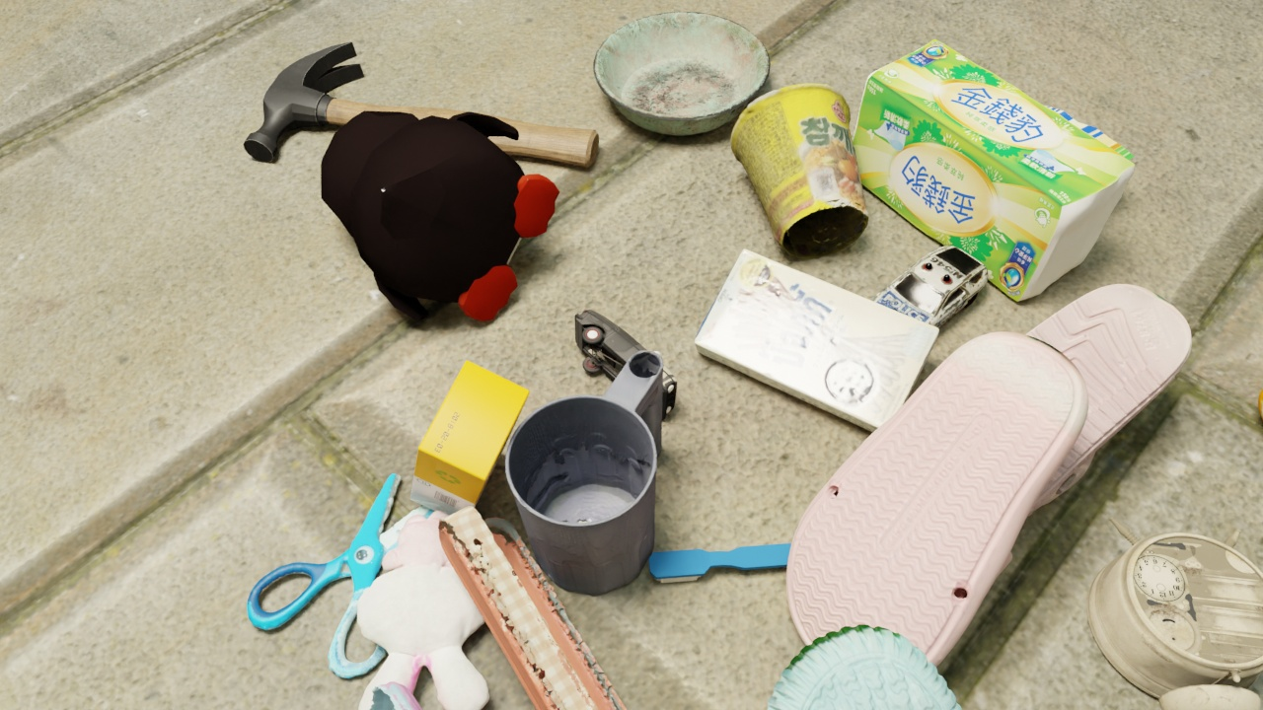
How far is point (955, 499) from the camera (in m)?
0.48
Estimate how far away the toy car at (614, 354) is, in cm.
63.6
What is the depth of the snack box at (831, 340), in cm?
63.6
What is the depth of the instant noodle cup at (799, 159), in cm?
70.9
